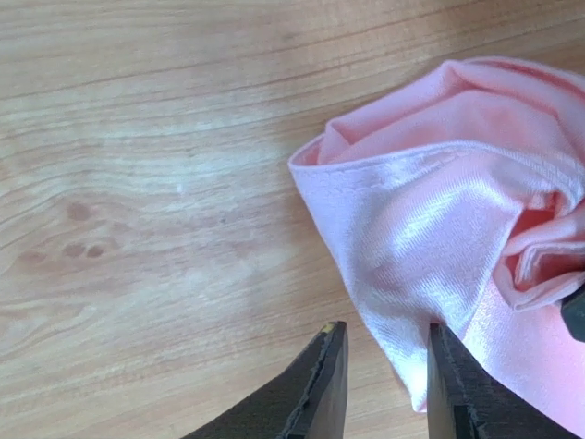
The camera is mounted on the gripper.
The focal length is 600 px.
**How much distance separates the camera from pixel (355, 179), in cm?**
About 14.4 cm.

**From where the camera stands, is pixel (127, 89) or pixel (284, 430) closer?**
Pixel (284, 430).

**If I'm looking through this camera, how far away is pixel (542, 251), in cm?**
About 13.4 cm.

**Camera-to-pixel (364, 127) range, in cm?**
About 15.5 cm.

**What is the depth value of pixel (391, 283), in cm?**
About 14.4 cm.

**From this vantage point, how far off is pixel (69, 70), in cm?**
About 16.1 cm.

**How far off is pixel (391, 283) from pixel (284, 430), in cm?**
About 6.8 cm.

